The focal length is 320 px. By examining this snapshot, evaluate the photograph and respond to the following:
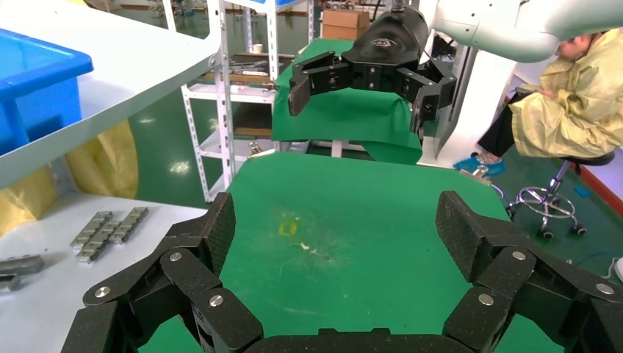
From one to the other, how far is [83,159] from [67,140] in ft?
1.913

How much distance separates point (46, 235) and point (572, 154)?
1.914 meters

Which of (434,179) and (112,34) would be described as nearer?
(112,34)

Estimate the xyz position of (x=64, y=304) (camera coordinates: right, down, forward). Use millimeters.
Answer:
(-453, 227, 578)

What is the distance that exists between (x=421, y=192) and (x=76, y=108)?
0.638 metres

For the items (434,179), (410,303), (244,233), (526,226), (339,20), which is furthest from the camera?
(339,20)

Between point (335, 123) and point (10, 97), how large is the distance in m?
1.043

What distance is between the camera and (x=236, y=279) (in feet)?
1.628

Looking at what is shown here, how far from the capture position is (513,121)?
59.41 inches

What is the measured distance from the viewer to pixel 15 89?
0.908ft

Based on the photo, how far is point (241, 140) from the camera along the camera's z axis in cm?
192.5

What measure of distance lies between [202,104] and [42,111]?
2861 mm

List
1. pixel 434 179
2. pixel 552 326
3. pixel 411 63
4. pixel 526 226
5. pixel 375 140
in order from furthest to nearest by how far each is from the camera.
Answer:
pixel 526 226 > pixel 375 140 > pixel 434 179 > pixel 411 63 > pixel 552 326

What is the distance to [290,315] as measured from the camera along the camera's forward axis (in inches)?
17.73

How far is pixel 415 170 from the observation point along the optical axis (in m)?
0.800

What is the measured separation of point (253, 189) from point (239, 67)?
1.001m

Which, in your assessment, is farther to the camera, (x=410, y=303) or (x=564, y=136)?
(x=564, y=136)

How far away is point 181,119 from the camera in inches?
109.95

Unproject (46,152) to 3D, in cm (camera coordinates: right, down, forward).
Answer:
(-26.8, -2.8, 31.9)

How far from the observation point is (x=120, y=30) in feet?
1.730

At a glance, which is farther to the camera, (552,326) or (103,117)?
(103,117)

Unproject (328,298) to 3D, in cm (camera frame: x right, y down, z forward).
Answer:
(2.5, 17.6, 47.8)

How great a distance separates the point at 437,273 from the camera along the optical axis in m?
0.532
